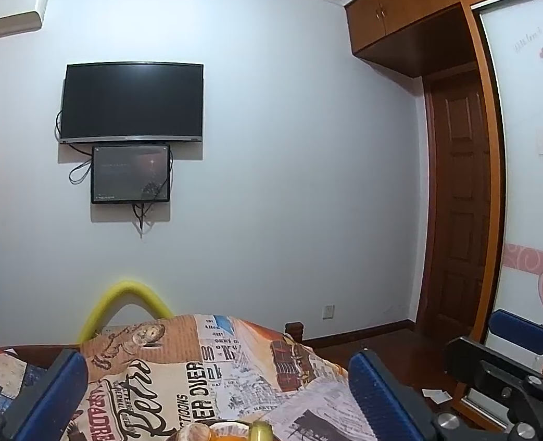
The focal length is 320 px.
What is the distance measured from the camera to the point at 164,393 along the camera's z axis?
560mm

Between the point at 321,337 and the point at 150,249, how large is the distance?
1270 millimetres

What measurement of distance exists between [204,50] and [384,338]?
2306 mm

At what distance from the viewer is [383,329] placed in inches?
90.52

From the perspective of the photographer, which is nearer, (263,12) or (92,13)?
(92,13)

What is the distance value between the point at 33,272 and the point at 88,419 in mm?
1285

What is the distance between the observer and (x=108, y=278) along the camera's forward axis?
147.7 centimetres

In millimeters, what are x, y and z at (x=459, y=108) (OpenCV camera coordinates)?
(1397, -850, 1949)

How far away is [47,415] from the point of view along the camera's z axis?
0.206 ft

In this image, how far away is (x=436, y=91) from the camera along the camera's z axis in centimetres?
213.1

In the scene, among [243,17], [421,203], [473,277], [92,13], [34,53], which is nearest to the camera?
[34,53]

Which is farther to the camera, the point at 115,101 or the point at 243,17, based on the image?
the point at 243,17

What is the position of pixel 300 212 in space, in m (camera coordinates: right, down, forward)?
(0.172, -0.048, 1.917)

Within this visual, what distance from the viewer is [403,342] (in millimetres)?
2150

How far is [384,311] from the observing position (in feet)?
7.57

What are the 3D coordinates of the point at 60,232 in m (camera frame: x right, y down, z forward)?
(-1.057, 0.033, 1.363)

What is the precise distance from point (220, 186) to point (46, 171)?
93.5 cm

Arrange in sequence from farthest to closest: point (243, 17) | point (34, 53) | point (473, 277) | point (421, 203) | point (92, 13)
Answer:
point (421, 203)
point (473, 277)
point (243, 17)
point (92, 13)
point (34, 53)

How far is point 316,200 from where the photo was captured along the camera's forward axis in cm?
196.2

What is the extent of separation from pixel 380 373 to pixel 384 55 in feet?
7.86

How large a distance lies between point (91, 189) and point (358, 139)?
1665 millimetres

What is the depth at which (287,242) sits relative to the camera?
1.89m

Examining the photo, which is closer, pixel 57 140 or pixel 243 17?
pixel 57 140
